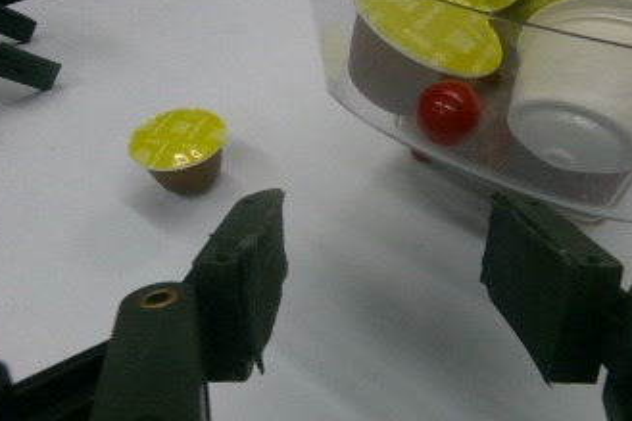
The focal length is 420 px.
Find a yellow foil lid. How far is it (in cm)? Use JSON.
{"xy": [175, 139], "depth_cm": 22.9}
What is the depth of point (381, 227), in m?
0.236
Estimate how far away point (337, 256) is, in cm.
22.2
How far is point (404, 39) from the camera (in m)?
0.121
